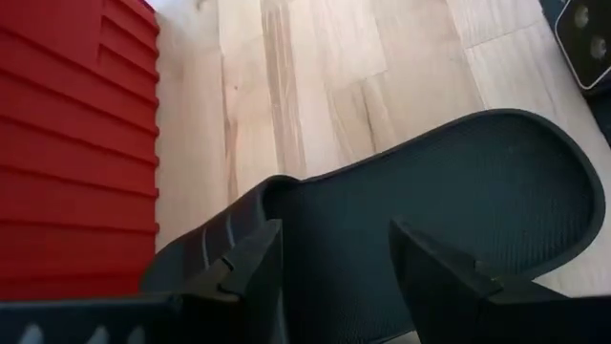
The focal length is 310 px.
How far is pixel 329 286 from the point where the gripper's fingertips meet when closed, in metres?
0.09

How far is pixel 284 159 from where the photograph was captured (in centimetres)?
23.0

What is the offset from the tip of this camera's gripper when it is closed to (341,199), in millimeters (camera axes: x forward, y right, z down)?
(86, 11, -4)

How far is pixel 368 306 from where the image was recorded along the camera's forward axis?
0.569 feet

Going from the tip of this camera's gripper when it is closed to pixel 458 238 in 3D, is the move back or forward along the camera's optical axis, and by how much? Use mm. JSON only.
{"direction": "forward", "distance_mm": 52}

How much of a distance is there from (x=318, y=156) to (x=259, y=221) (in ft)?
0.23

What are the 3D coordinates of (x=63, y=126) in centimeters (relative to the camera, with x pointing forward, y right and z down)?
(21.7, -17.4, -3.5)

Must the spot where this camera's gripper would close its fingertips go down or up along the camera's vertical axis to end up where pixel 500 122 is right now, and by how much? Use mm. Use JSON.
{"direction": "up", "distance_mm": 48}

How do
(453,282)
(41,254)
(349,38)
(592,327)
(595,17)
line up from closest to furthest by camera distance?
(592,327) < (453,282) < (595,17) < (41,254) < (349,38)

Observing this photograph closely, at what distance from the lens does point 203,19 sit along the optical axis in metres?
0.31

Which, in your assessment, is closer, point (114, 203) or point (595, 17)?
point (595, 17)

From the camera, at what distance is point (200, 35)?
0.31m

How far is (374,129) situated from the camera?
0.21 meters

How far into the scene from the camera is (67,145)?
8.52 inches

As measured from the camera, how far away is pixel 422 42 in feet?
0.68

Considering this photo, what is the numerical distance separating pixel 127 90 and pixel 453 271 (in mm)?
300

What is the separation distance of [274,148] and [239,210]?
2.74 inches

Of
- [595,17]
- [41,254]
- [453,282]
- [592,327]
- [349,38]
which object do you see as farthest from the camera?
[349,38]

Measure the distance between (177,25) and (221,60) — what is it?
0.09 m

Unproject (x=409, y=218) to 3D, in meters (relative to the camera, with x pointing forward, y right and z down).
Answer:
(0.175, 0.057, 0.024)

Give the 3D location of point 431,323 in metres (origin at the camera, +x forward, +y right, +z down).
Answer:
(0.078, 0.031, 0.038)

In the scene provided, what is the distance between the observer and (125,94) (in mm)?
275

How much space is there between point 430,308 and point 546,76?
6.54 inches

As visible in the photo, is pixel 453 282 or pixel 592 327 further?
pixel 453 282

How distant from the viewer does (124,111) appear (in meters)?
0.27

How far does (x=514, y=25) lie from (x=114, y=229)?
0.31 metres

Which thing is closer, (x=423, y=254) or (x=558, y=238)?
(x=423, y=254)
